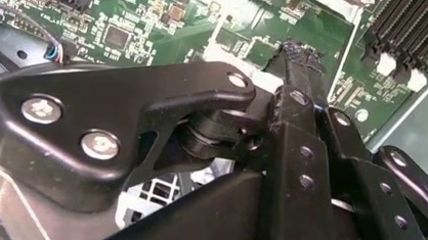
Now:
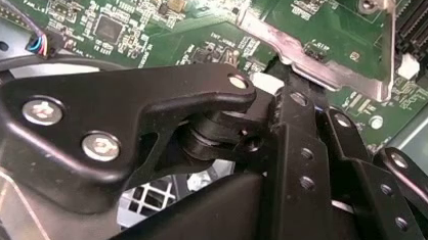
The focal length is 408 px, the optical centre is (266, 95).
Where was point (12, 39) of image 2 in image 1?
[31, 48]
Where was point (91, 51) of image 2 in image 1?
[101, 57]
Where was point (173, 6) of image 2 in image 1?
[173, 15]
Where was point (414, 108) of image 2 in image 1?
[396, 102]
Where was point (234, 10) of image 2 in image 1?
[228, 18]
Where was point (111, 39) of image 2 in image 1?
[118, 46]
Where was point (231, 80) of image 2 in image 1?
moved
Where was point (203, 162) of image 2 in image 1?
on the gripper
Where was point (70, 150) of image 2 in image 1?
on the gripper
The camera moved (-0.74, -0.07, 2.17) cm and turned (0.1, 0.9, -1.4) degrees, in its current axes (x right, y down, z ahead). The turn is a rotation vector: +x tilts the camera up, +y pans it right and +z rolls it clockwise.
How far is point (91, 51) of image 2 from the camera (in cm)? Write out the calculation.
Same point in image 1: (101, 57)
Lens distortion: small
Corrected for the turn = (101, 57) rotated by (-0.1, -0.9, 1.4) degrees = (95, 53)
Shift in x = 95 - 91 = 4 px, too small to triangulate
Depth ~ 20.3 cm
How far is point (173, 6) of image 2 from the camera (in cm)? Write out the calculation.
Same point in image 1: (173, 15)
Lens distortion: small
Corrected for the turn = (173, 15) rotated by (-0.1, -0.9, 1.4) degrees = (168, 13)
Shift in y = 13 - 6 = 7 px, too small to triangulate
Depth ~ 18.7 cm
